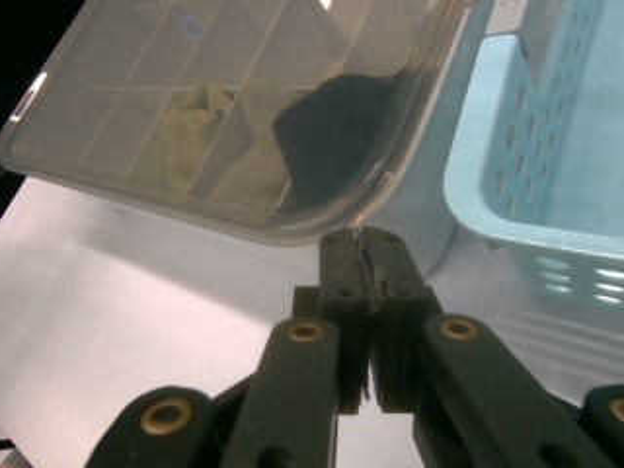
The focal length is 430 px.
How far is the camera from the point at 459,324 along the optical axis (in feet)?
0.23

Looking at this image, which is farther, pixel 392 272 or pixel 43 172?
pixel 43 172

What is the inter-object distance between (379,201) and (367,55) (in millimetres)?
105

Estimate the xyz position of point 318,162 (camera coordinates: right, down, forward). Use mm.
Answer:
(2, -25, 152)

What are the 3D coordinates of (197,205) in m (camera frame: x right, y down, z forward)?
(-0.044, -0.011, 0.163)

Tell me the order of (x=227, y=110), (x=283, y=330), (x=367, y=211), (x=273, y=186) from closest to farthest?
(x=283, y=330) → (x=367, y=211) → (x=273, y=186) → (x=227, y=110)

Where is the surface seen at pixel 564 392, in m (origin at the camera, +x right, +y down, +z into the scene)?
(0.092, 0.058, 0.151)

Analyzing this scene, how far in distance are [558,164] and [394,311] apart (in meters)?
0.15

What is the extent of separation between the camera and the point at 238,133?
0.22m

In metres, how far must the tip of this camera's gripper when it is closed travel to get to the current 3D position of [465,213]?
0.03

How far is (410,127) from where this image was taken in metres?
0.13

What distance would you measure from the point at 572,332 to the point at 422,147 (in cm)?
9.4

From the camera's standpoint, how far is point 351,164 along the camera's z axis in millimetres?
139

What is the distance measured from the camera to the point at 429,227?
0.544 ft

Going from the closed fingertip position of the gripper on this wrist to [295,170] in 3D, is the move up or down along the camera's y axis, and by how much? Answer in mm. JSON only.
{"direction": "up", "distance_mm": 31}

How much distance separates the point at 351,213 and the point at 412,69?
0.167 ft

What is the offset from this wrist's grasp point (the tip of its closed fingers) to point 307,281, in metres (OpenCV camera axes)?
(-0.013, 0.019, 0.115)

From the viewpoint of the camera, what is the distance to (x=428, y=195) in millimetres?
152

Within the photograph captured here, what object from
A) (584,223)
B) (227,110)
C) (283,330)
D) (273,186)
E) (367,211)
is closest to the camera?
(283,330)

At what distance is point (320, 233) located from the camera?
132 mm

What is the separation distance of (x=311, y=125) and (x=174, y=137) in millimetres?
110

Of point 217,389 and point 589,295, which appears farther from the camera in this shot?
point 217,389

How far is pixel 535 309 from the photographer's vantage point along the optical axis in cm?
16.7

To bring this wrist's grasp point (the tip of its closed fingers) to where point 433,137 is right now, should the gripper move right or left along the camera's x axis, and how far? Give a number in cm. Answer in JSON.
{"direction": "right", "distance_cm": 2.9}

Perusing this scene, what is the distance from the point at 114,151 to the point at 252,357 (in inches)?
6.42

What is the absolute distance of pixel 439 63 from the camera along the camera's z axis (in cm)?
13.4
